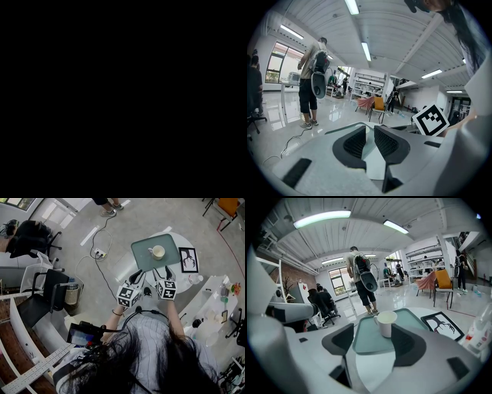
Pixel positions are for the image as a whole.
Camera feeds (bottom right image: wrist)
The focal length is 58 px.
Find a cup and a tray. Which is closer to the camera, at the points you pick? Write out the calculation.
Cup: pixel (385, 323), depth ≈ 18.4 cm
Tray: pixel (365, 336), depth ≈ 24.5 cm
Depths: 18.4 < 24.5
Answer: cup
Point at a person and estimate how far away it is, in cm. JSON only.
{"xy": [362, 291], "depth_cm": 131.4}
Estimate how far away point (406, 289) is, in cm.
288.7
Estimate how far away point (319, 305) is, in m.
1.227
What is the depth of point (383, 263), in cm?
521.1
